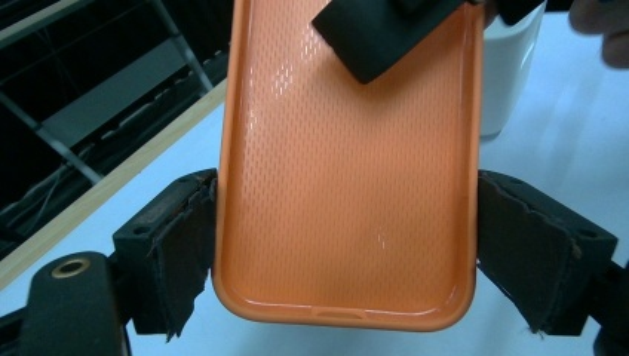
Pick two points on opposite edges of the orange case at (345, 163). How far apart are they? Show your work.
True span ≈ 7.5 cm
Opposite edges: (222, 160), (477, 168)
Span in pixels = sqrt((477 - 222)^2 + (168 - 160)^2) = 255 px
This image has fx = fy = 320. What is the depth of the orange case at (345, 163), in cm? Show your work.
Depth = focal length * true span / span in pixels = 320 * 7.5 / 255 = 9.4 cm
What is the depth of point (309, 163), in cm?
10.1
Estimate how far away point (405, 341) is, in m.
0.19
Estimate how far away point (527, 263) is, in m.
0.07
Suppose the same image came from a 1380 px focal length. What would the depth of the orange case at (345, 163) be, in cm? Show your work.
Depth = focal length * true span / span in pixels = 1380 * 7.5 / 255 = 40.6 cm
